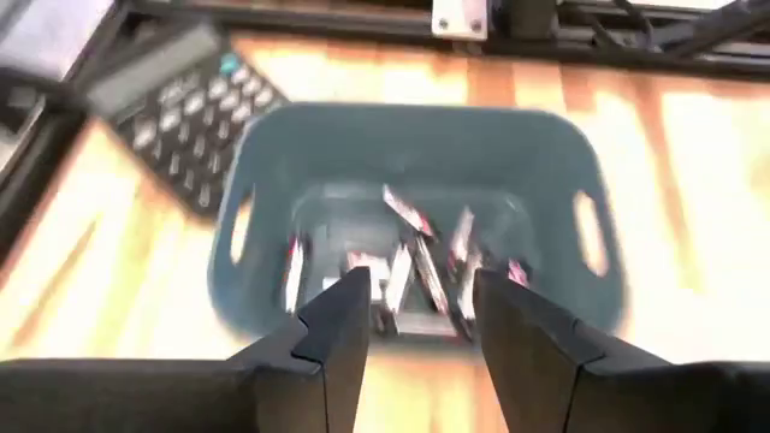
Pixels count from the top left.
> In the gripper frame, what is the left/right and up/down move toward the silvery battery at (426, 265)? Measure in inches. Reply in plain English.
To line the gripper up with the silvery battery at (426, 265) in its own frame, it should move 0.6 inches right and 2.3 inches down.
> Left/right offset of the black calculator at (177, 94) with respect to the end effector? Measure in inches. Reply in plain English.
Measured left/right from the fingertips, the black calculator at (177, 94) sits 6.6 inches left.
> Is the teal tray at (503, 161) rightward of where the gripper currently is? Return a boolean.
true
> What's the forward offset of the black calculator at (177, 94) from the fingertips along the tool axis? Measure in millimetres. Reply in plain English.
The black calculator at (177, 94) lies ahead of the gripper tips, along the gripper axis, by 206 millimetres.
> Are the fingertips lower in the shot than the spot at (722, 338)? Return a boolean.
False.
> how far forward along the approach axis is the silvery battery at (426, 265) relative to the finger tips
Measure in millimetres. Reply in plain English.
The axial distance from the jaws to the silvery battery at (426, 265) is 132 millimetres.
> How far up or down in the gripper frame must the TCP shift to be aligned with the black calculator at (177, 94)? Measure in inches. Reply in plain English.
The TCP, moving up or down in gripper coordinates to center on the black calculator at (177, 94), needs to go 1.8 inches up.
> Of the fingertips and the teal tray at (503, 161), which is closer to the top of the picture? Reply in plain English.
The teal tray at (503, 161) is nearer the top of the picture than the fingertips.
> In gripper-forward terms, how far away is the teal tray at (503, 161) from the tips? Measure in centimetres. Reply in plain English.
Projected onto the approach axis, the distance from the fingertips to the teal tray at (503, 161) comes to 16.9 centimetres.
